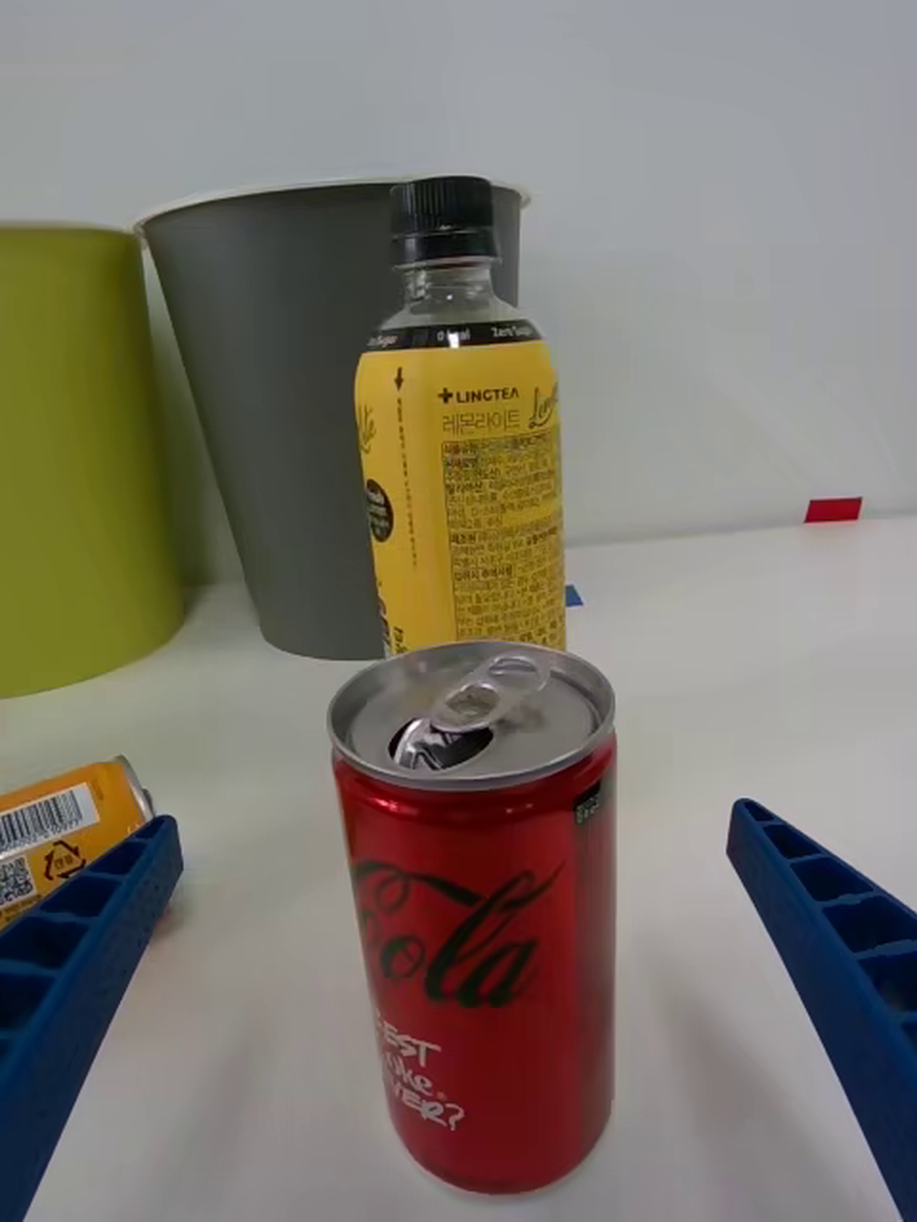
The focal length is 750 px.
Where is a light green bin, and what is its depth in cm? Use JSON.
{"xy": [77, 461], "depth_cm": 37.8}
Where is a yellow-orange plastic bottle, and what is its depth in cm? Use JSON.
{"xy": [459, 487], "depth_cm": 21.1}
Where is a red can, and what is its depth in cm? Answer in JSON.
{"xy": [478, 896], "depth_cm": 12.0}
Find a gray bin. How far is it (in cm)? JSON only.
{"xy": [270, 421], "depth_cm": 35.7}
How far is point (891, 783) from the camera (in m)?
0.272
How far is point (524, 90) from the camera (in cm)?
45.6
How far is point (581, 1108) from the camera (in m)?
0.149
